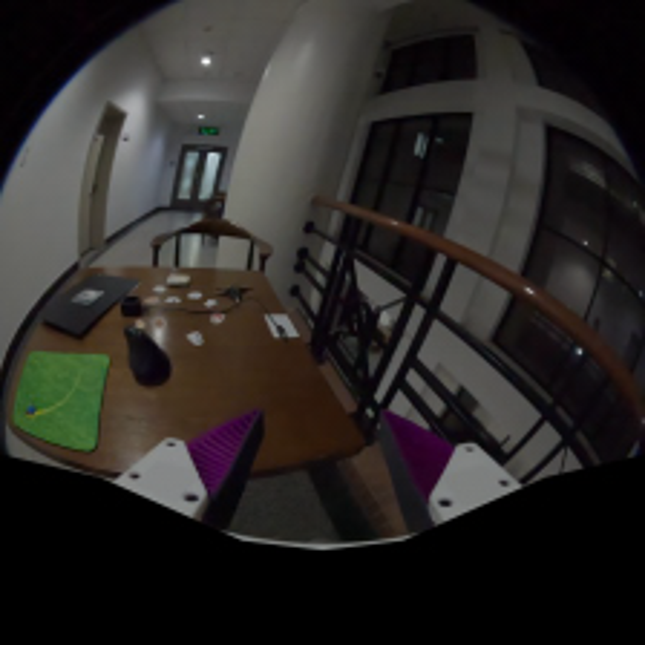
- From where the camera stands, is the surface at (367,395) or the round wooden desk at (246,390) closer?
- The round wooden desk at (246,390).
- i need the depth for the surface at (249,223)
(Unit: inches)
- About 61.9 inches.
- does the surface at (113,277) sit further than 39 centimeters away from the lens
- Yes.
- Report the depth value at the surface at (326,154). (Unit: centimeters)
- About 141.6 centimeters.
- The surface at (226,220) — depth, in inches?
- About 51.4 inches.
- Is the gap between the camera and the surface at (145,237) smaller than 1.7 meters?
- No.
